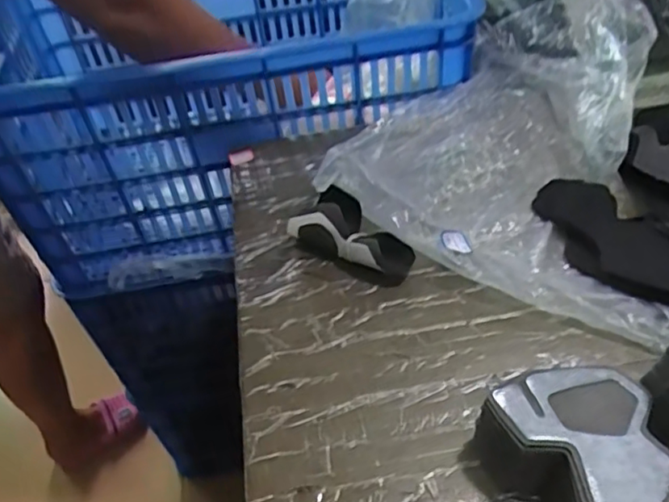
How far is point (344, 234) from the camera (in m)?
0.545
